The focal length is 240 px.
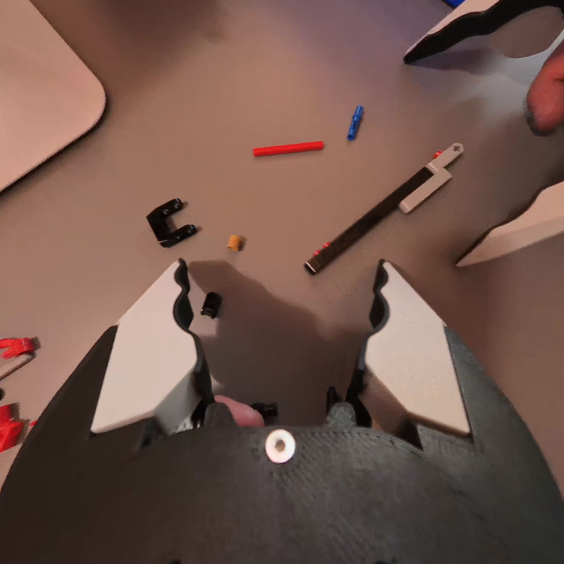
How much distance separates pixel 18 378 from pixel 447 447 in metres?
0.214

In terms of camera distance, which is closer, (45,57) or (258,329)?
(258,329)

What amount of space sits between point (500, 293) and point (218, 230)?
180 mm

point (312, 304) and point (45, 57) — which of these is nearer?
point (312, 304)

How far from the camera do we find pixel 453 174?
0.518ft

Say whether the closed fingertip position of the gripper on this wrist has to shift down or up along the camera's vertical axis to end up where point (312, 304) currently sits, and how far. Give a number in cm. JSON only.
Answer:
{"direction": "down", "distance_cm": 2.9}

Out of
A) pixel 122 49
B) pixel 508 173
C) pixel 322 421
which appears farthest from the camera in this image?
pixel 122 49

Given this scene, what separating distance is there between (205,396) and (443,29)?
0.235 metres

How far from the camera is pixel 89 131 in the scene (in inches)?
6.65

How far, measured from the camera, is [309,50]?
17.6 centimetres

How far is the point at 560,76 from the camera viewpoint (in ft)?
0.466

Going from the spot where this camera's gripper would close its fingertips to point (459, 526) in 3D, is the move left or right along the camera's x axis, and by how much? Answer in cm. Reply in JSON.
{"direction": "right", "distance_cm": 2.9}

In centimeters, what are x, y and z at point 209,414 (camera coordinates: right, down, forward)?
(-1.8, 3.2, 5.8)

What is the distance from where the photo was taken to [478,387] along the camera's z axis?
0.064m

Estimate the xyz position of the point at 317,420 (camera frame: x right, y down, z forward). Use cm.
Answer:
(2.0, 7.9, 13.5)

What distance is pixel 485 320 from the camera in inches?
5.59

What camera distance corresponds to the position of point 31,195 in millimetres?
161

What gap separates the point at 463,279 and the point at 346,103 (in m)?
0.144

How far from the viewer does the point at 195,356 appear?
7.3 centimetres

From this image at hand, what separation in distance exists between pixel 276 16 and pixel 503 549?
0.949 ft

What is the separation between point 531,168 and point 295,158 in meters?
0.157

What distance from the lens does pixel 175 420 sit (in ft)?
0.214

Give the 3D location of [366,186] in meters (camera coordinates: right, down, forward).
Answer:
(0.056, -0.064, 0.158)

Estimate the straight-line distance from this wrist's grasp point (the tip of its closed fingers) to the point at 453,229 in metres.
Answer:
0.111

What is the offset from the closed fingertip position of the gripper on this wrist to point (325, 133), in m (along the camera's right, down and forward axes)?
(0.030, -0.088, 0.013)

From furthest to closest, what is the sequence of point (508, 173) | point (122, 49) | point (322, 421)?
point (122, 49) → point (508, 173) → point (322, 421)
